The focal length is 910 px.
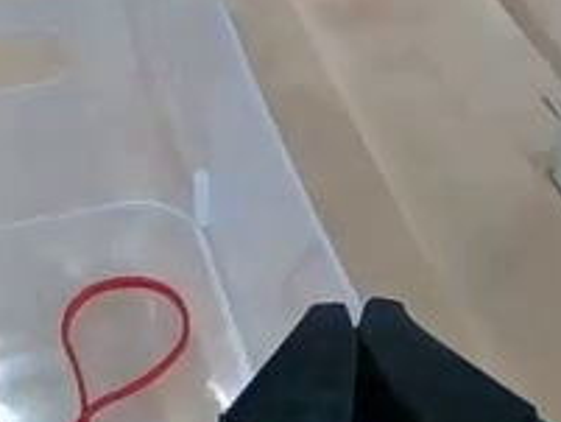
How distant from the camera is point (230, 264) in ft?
0.927

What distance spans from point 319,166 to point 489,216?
0.060 metres

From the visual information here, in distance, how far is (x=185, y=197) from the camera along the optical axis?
0.986 feet

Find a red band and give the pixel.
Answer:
(121, 378)

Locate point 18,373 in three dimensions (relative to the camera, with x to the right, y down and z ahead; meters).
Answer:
(-0.073, 0.045, 0.253)

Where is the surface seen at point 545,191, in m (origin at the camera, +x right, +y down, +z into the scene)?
(0.091, -0.007, 0.311)

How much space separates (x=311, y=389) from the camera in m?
0.078

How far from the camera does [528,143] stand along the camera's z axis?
0.327 meters

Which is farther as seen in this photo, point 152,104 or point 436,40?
point 436,40

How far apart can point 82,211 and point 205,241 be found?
0.139 ft

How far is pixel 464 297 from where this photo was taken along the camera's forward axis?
10.95 inches

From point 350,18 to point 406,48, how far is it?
2.9cm

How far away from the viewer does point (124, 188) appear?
0.992ft

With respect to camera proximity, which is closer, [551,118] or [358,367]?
[358,367]

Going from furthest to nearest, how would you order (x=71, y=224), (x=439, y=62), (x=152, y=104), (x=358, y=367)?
(x=439, y=62), (x=152, y=104), (x=71, y=224), (x=358, y=367)

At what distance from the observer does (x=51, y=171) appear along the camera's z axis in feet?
1.003

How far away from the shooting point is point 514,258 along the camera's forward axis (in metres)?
0.289

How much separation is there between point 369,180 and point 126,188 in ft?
0.270
